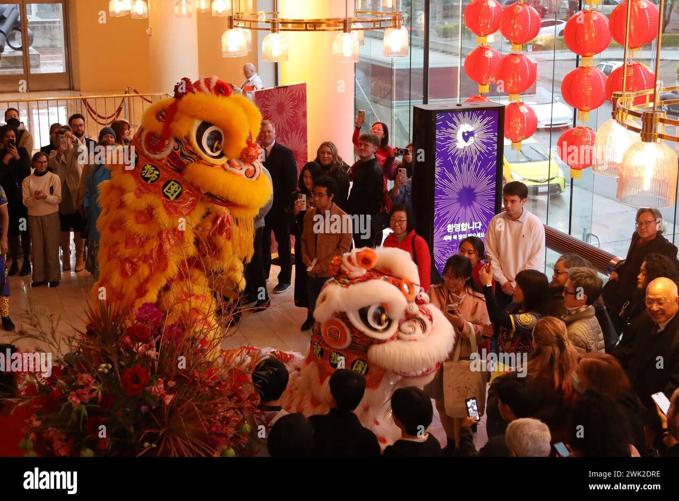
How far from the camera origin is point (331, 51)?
901 cm

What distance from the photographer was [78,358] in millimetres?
2968

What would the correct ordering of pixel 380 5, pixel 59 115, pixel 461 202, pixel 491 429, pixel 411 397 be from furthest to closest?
pixel 59 115 > pixel 380 5 > pixel 461 202 > pixel 491 429 > pixel 411 397

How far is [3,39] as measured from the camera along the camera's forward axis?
1910cm

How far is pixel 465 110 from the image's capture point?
20.6 feet

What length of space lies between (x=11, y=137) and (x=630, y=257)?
19.4 feet

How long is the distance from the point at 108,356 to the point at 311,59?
21.6ft

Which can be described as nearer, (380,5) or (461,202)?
(461,202)

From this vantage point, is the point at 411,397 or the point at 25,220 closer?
the point at 411,397

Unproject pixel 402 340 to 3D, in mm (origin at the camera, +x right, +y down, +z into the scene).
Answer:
(318, 454, 4292)

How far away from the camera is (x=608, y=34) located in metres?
5.81

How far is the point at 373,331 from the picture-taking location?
14.0 feet

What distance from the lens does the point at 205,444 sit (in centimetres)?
288

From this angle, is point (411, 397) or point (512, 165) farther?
point (512, 165)

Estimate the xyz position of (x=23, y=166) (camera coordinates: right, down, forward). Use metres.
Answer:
(-3.07, -0.82, 8.30)

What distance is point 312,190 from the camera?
6.64m

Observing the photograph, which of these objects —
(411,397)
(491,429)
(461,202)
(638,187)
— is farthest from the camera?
(461,202)

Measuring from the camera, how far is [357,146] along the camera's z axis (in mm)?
8530

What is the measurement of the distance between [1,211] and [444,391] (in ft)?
14.0

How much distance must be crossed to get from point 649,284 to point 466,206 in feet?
7.39

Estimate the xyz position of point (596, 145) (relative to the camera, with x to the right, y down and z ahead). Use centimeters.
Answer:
(94, -38, 311)

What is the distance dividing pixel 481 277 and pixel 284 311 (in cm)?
256

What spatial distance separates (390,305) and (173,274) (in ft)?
5.09
